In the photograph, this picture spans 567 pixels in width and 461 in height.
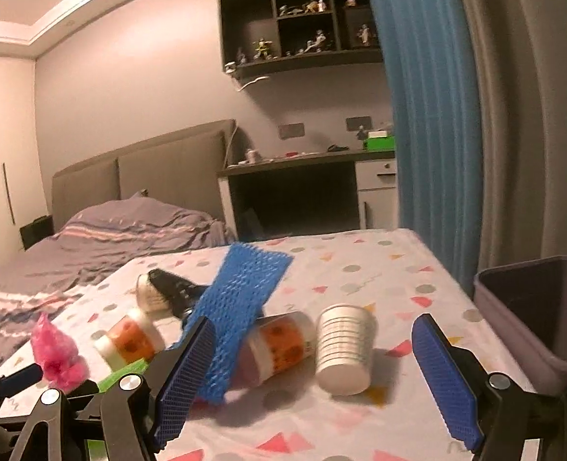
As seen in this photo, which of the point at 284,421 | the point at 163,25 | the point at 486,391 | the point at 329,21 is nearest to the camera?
the point at 486,391

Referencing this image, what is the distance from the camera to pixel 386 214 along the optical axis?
1488mm

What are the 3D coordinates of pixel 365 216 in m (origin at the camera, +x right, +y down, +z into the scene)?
(0.415, -0.076, 1.517)

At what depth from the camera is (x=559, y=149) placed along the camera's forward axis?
319mm

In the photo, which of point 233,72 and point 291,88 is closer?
point 233,72

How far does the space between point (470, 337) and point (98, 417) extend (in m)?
0.37

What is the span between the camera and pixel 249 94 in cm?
196.2

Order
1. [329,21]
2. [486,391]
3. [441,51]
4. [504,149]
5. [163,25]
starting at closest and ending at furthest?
[486,391] → [504,149] → [441,51] → [329,21] → [163,25]

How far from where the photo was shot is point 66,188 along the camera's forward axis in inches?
83.78

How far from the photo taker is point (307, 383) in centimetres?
28.6

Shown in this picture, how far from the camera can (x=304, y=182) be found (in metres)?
1.75

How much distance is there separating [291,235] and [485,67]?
4.999 ft

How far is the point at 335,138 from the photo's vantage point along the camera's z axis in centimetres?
198.1

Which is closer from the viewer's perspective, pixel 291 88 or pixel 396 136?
pixel 396 136

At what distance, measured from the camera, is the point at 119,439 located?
0.180 feet

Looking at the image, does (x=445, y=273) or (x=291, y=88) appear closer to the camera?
(x=445, y=273)

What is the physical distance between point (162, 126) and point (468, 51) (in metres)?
2.10

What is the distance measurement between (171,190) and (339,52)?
1362mm

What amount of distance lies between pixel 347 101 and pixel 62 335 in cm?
201.2

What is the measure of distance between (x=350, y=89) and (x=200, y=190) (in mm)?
1185

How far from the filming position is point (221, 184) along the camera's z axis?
158.6 cm

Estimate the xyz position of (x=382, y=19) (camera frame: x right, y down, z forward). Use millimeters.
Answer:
(449, -1038, 1163)

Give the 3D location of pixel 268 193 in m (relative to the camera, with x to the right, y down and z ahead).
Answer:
(-0.095, -0.223, 1.855)
